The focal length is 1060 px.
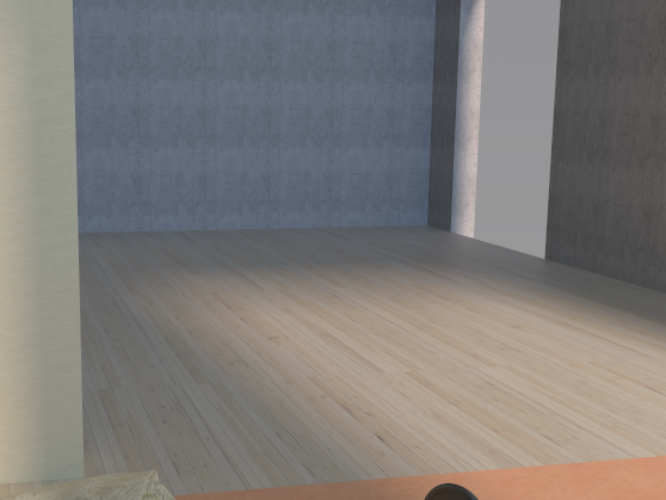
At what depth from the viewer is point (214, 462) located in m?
2.85

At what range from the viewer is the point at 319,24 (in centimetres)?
813

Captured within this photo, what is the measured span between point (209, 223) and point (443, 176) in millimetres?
1849

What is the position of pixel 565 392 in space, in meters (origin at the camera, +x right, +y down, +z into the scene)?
(0.79, 0.49, 3.68)

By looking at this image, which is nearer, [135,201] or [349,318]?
[349,318]

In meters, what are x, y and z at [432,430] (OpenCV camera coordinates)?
(0.30, 0.54, 3.20)

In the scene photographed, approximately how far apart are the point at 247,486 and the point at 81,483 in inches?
26.1

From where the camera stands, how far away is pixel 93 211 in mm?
7790

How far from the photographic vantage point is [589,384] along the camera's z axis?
3.78m

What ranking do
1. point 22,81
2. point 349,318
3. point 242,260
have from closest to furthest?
point 22,81
point 349,318
point 242,260

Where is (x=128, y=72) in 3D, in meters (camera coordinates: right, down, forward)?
(-1.50, -1.30, 7.74)

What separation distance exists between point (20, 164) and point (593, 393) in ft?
6.94

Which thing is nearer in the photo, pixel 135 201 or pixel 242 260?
pixel 242 260

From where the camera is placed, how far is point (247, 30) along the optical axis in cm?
797

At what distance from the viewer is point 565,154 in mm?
6617

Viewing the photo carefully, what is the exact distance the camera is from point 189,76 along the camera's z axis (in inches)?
310

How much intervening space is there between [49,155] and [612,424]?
189 centimetres

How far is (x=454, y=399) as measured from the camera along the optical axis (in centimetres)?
355

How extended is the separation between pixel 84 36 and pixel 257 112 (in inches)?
54.9

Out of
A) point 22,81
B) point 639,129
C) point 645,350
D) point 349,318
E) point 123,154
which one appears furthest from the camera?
point 123,154

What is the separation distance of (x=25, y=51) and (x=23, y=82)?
0.24 feet

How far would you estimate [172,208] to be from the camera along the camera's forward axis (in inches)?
314
